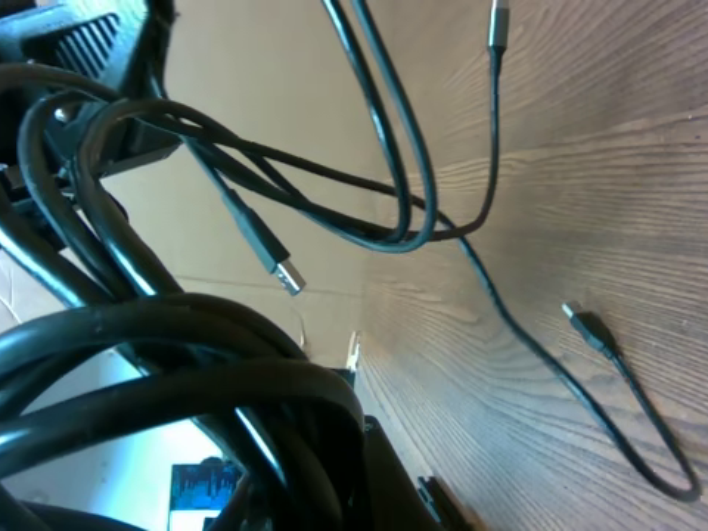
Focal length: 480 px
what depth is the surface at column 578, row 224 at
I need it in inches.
14.0
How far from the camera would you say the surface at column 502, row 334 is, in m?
0.444
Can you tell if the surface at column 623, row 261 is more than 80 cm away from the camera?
No
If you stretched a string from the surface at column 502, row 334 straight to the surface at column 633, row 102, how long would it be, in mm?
218
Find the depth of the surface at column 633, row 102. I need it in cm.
31.4
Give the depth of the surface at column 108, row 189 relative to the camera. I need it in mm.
809
